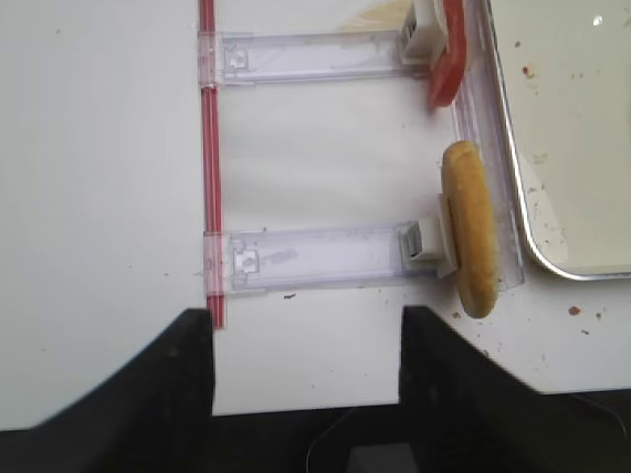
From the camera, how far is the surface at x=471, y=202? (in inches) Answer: Its depth is about 9.9 in.
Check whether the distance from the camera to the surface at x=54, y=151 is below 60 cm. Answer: Yes.
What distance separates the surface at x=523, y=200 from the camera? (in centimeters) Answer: I'd estimate 33.4 cm.
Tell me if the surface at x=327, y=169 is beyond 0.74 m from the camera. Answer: No.
